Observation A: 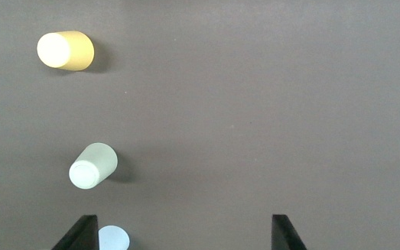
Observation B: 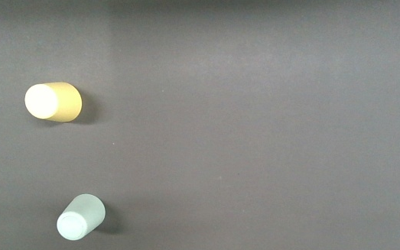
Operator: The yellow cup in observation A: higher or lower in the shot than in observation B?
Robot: higher
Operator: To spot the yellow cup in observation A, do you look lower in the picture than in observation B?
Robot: no
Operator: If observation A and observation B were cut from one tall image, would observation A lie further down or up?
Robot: down
